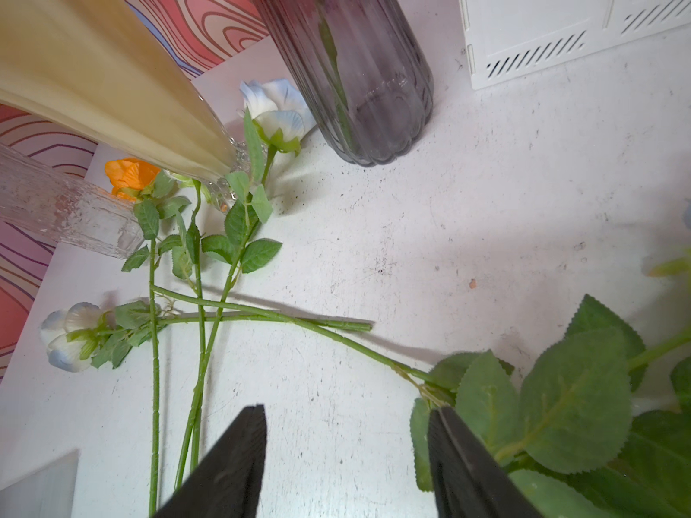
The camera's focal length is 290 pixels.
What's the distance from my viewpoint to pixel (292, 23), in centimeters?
17.5 centimeters or so.

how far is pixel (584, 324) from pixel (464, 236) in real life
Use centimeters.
About 8.5 centimeters apart.

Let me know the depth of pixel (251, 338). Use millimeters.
It's about 280 millimeters away.

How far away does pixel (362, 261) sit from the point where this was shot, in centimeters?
Approximately 24.5 centimeters.

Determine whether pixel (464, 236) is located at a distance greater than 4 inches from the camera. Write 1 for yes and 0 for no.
1

